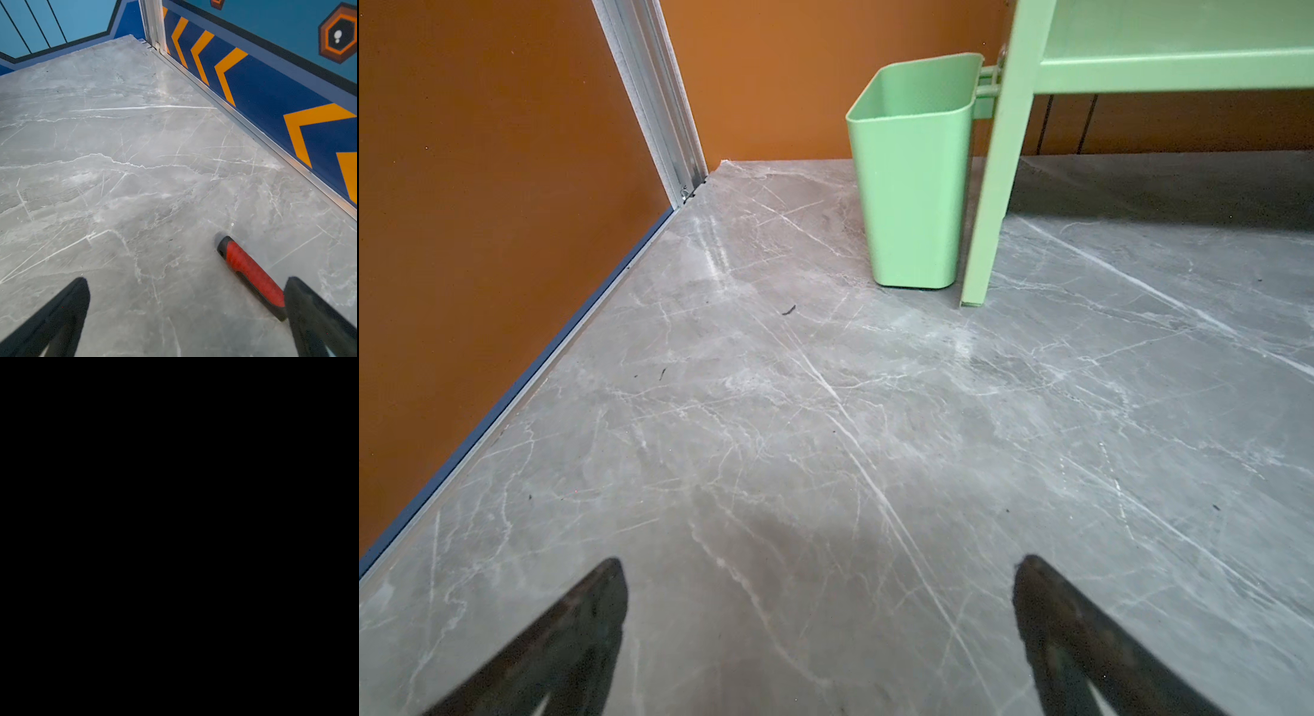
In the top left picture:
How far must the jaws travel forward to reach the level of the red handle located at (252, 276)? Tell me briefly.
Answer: 4.4 cm in the pointing direction.
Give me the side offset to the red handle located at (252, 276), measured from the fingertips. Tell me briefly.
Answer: About 5.4 cm to the right, I think.
